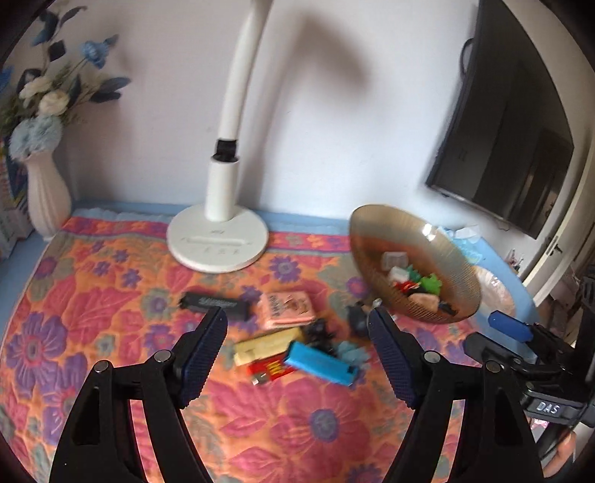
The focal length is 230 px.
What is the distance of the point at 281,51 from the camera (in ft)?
0.914

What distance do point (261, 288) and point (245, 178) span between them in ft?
0.728

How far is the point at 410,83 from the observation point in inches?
13.15

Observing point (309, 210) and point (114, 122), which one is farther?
point (309, 210)

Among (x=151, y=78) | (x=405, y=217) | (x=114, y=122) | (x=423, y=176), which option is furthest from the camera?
(x=423, y=176)

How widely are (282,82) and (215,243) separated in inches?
11.02

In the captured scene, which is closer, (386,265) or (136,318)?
(136,318)

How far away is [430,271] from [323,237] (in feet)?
0.764

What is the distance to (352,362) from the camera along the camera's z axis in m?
0.220

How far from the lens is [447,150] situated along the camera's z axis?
0.333m

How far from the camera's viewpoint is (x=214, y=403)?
16.4 cm

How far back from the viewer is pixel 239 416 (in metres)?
0.161

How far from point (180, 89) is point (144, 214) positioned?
8.83 inches

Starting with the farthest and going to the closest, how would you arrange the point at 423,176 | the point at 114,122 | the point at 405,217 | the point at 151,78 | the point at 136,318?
the point at 423,176 > the point at 405,217 > the point at 114,122 > the point at 151,78 > the point at 136,318

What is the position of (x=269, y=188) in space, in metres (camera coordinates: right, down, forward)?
(-0.053, -0.102, 0.439)

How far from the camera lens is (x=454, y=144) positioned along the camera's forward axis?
12.77 inches

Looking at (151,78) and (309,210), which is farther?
(309,210)

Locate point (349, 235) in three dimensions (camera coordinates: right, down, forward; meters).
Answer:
(0.073, -0.008, 0.317)

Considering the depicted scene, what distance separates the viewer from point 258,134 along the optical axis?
366 millimetres

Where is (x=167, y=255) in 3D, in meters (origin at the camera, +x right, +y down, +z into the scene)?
(-0.182, 0.018, 0.288)

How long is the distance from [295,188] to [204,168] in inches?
7.03

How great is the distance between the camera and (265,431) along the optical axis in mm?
154

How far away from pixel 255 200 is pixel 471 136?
0.452 m
